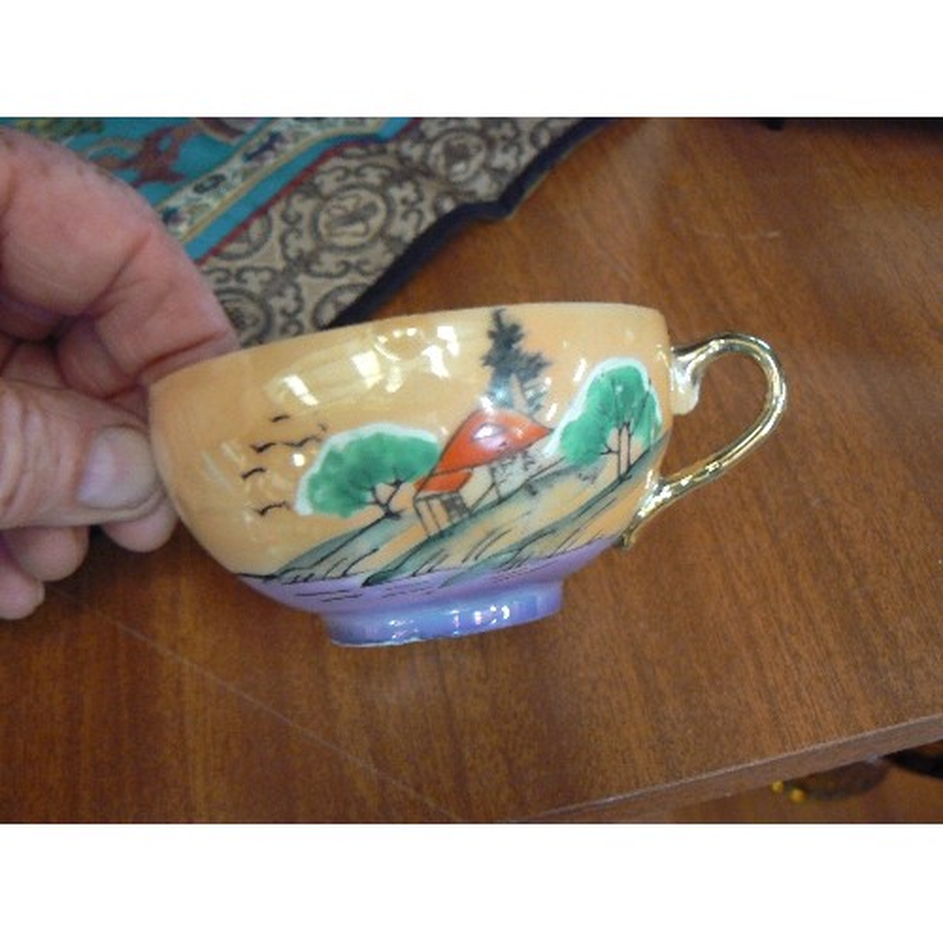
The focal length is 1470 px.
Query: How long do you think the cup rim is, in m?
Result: about 0.083 metres
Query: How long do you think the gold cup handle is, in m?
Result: about 0.047 metres
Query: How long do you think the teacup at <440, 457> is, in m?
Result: about 0.106 metres
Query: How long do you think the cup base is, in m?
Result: about 0.045 metres
